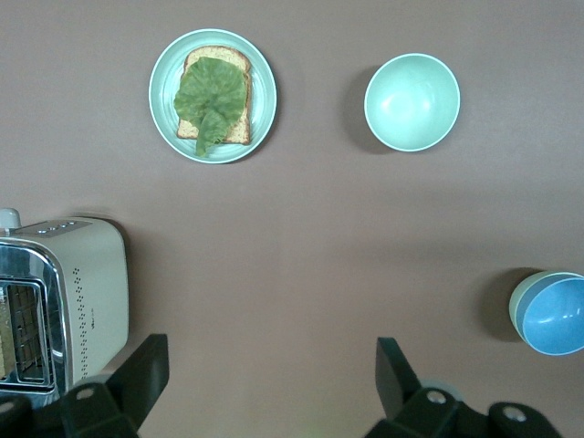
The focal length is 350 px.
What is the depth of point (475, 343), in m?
0.622
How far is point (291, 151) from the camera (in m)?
0.576
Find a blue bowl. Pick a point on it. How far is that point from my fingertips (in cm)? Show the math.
Where the fingertips would meet: pixel (272, 356), depth ~ 16.4 cm
Blue bowl: pixel (557, 315), depth ~ 58.4 cm
Ahead = object depth - fingertip depth = 58.4 - 16.4 = 42.0 cm
Right of the fingertips ~ 44.7 cm
Down from the fingertips ~ 9.2 cm
Total distance = sqrt(ahead**2 + right**2 + down**2) = sqrt(42.0**2 + 44.7**2 + 9.2**2) = 62.0 cm
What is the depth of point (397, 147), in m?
0.514
